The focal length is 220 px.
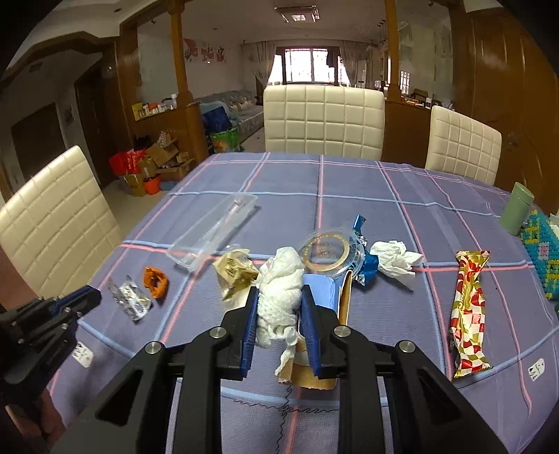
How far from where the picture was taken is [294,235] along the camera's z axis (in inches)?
12.27

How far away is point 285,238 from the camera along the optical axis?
1.011 ft

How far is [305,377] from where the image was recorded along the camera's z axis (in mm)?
116

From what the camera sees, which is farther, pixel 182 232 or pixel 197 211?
pixel 197 211

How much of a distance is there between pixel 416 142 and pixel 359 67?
423.3 cm

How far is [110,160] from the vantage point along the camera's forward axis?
6.500 ft

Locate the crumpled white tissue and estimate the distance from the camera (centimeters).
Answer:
(281, 297), 11.3 centimeters

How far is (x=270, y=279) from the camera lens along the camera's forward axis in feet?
0.41

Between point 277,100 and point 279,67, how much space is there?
5645 mm

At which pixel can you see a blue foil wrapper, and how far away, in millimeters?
[367, 265], 225 millimeters

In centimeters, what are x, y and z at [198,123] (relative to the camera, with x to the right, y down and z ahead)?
(-86.9, -123.4, 197.6)

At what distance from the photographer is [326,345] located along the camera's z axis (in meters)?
0.07

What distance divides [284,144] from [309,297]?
2.166 ft

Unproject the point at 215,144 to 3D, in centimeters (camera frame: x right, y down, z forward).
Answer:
(-80.8, -118.0, 244.0)

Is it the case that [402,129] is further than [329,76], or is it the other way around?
[329,76]

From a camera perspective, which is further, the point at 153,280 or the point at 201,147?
the point at 201,147

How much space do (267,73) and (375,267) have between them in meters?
6.24

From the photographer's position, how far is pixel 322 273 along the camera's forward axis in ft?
0.77

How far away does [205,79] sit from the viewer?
3.15m
